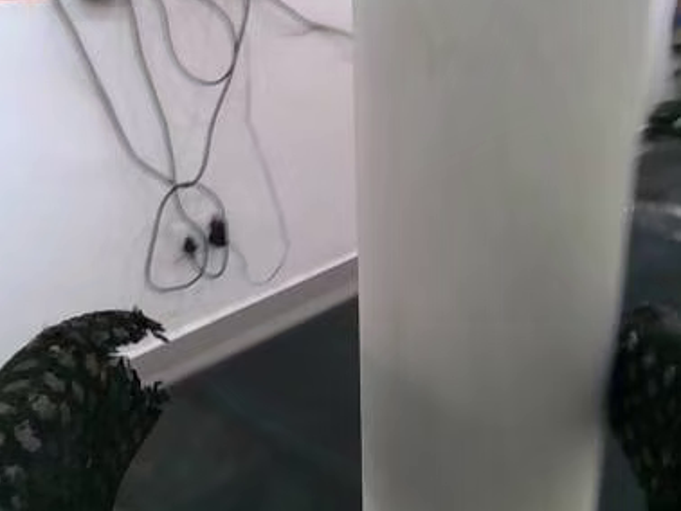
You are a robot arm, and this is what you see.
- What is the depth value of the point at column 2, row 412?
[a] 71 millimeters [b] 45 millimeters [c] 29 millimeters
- a
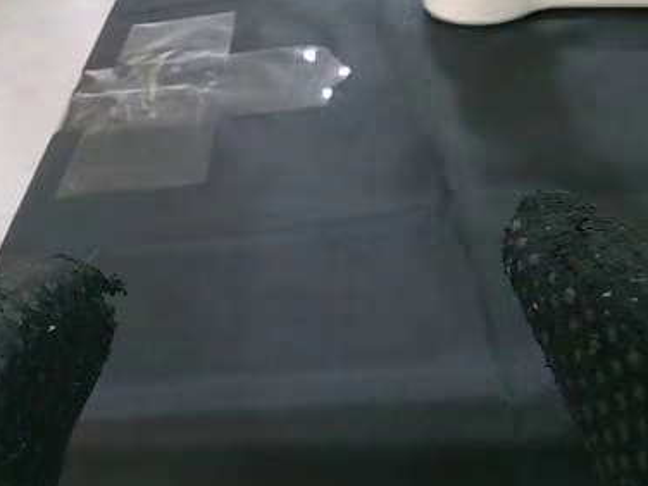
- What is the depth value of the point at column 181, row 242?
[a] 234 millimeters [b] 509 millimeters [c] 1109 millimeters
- a
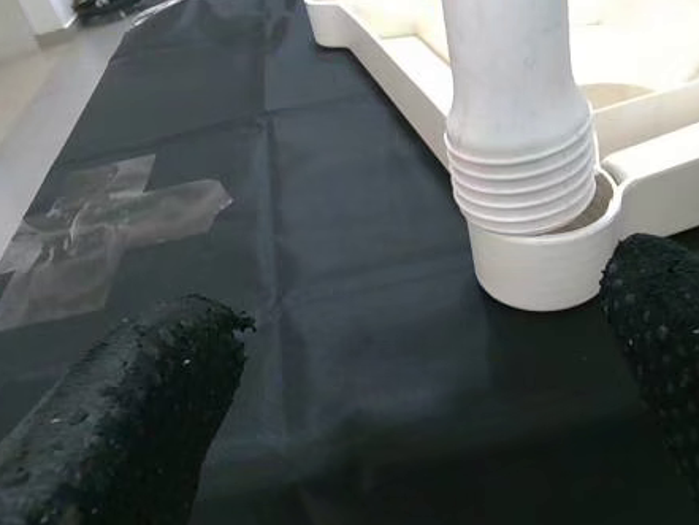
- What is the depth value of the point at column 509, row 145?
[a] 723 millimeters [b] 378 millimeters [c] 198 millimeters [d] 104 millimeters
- c
